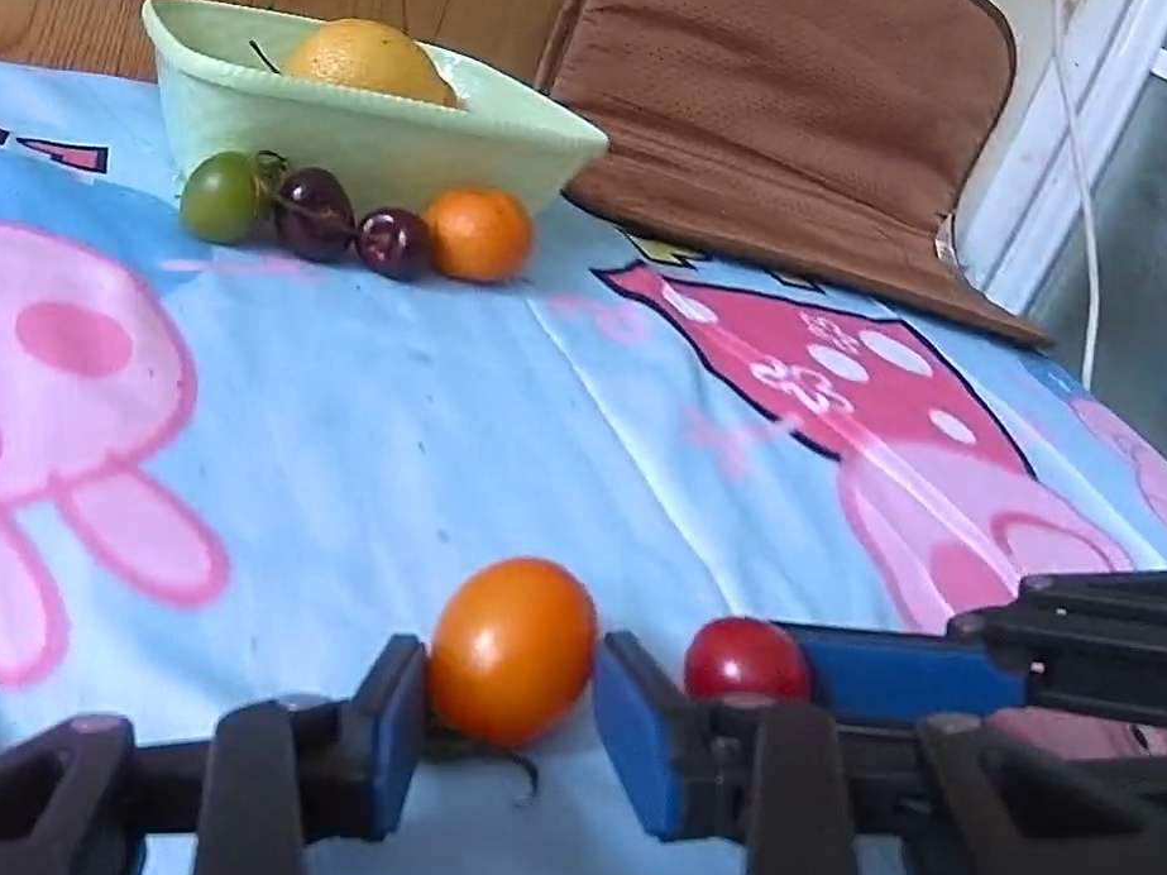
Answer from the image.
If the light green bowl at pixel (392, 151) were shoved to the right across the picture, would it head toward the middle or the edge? the middle
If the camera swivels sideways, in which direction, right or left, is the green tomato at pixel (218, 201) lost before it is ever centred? right
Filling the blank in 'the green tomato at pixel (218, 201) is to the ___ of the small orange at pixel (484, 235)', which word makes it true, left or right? left
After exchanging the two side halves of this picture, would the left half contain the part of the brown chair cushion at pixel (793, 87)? yes
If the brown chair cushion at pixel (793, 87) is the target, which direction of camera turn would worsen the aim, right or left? left
